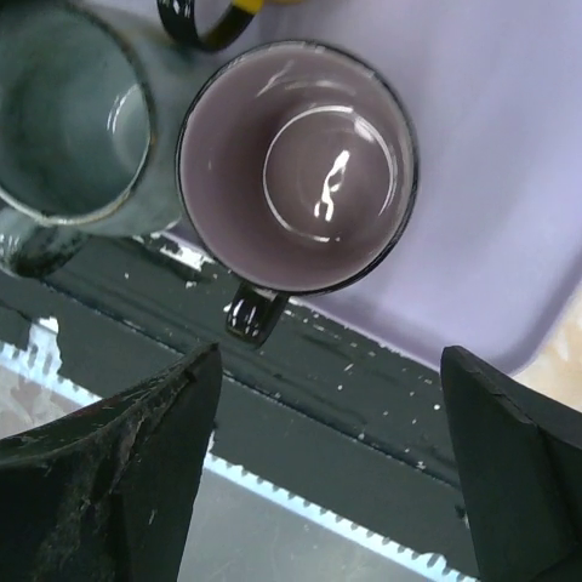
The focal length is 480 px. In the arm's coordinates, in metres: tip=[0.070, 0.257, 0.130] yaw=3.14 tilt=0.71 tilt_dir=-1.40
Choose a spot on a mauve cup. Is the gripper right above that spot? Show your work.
Mauve cup: pixel (296, 164)
Spot straight below the gripper: (366, 295)
Gap right in the image ≈ -0.033 m
Gap up in the image ≈ 0.069 m
Image right, in the arm's axes = (cos(yaw), sin(yaw)) = (cos(3.14), sin(3.14)) = (-1.000, 0.002)
Image up, in the arm's axes = (-sin(yaw), cos(yaw)) = (-0.002, -1.000)
Move = gap right × image right + gap up × image up = -0.033 × (-1.000, 0.002) + 0.069 × (-0.002, -1.000) = (0.033, -0.069) m
Goal = tip + move = (0.070, 0.257) + (0.033, -0.069) = (0.103, 0.188) m
Length of the move = √(0.033² + (-0.069)²) = 0.076 m
Lined up (within 0.02 m)? 0.076 ≥ 0.02, so no
